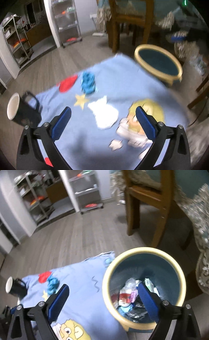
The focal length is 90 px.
Prompt: From this vantage point, how far off is the round bin at column 145, row 265? Round it.
Response: Around 35cm.

Prompt: What's the depth to the wooden chair at column 145, row 198? Round it.
Response: Close to 33cm.

Prompt: Quick one: point column 104, row 198 nearer the lens than point column 174, row 268?
Response: No

